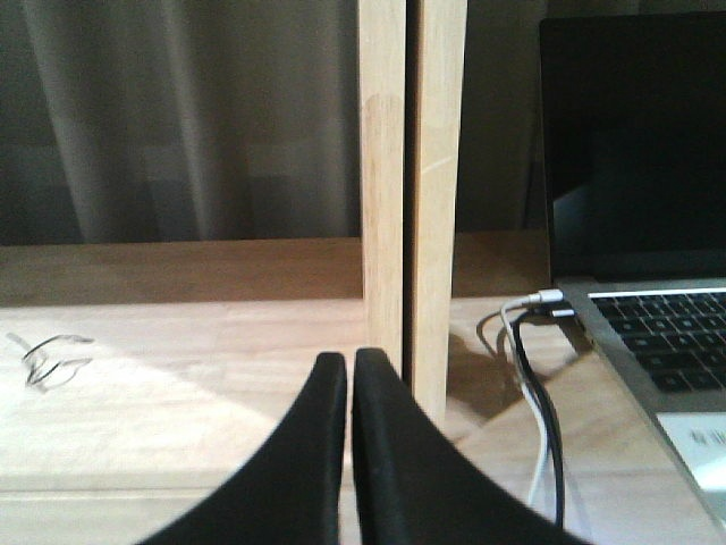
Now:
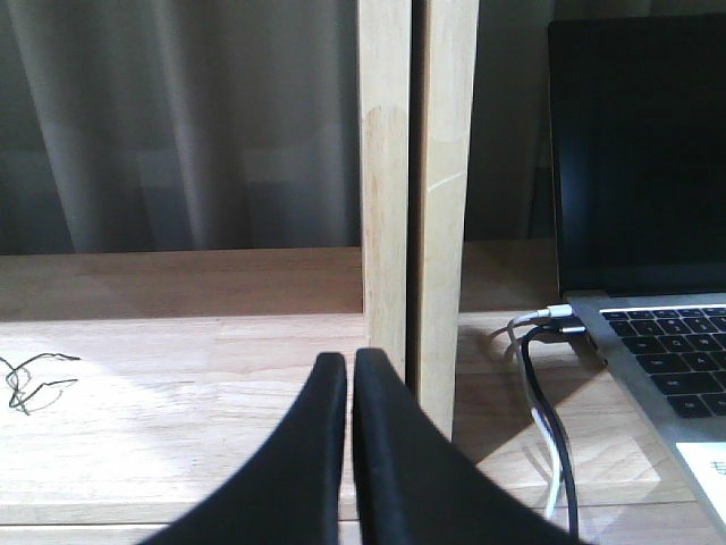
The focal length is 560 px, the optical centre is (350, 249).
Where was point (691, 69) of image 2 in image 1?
[678, 65]
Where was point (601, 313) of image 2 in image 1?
[590, 298]
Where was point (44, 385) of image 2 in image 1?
[60, 364]
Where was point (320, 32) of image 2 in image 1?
[321, 30]
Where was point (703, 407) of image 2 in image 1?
[684, 383]
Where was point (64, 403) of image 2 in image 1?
[79, 381]
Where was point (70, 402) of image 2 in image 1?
[86, 380]
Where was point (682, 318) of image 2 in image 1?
[666, 302]
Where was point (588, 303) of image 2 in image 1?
[577, 288]
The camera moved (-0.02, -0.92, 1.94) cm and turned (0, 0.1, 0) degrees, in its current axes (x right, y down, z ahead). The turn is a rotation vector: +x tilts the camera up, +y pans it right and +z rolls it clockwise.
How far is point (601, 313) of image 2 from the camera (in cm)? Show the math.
Same point in image 1: (590, 298)
Lens distortion: small
Without the rotation = (590, 298) rotated by (0, -0.1, 0) degrees = (589, 298)
Shift in y = 298 − 313 = -15 px
Pixels from centre = 298 − 249 = 49 px
Depth = (focal length × move down − pixels from centre × move ahead) ÷ shift = (560 × (-0.92) − 49 × 1.94) ÷ (-15) = (-515.2 − 95.06) ÷ (-15) = -610.26 ÷ (-15) = 40.7 cm
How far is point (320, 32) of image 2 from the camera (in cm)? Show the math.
Same point in image 1: (321, 30)
Lens distortion: small
Without the rotation = (321, 30) rotated by (0, -0.1, 0) degrees = (320, 30)
Shift in y = 30 − 32 = -2 px, too small to triangulate
Depth ≈ 55.4 cm
